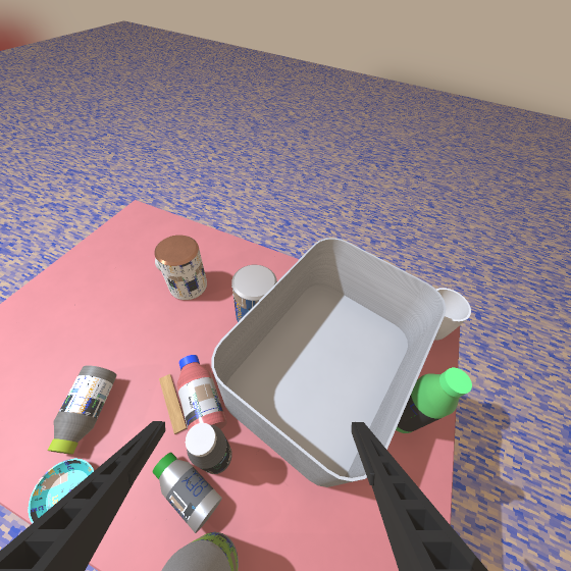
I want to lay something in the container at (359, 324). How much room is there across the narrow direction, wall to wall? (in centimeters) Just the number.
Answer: 22.3
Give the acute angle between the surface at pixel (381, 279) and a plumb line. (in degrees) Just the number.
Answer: 0
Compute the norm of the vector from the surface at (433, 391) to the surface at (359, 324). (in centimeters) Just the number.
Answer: 21.6
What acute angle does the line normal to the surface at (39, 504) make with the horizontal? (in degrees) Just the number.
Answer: 42
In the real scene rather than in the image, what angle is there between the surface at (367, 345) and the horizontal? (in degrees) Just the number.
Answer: 0
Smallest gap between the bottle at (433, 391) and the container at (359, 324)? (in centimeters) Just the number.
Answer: 0.6
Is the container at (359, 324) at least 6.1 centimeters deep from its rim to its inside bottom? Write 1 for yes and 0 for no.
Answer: 1
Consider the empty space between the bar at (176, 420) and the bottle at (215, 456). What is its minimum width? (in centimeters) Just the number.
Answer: 3.8
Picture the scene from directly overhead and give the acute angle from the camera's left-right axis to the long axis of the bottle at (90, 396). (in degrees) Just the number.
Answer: 85
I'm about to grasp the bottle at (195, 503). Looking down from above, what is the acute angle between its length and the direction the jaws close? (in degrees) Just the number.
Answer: 38
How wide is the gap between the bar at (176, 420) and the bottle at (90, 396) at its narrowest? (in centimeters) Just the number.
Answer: 6.2
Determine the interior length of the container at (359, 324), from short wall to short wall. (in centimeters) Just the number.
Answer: 30.8
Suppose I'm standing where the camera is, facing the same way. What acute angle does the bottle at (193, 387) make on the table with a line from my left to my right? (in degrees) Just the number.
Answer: 64
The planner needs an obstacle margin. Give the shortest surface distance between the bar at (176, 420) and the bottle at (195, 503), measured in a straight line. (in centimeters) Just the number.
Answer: 2.9
